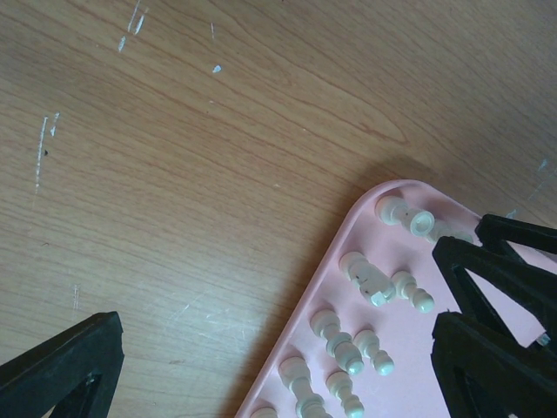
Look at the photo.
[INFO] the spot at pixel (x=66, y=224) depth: 15.6 centimetres
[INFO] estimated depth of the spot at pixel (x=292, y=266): 19.2 centimetres
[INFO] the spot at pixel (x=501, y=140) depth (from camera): 20.5 centimetres
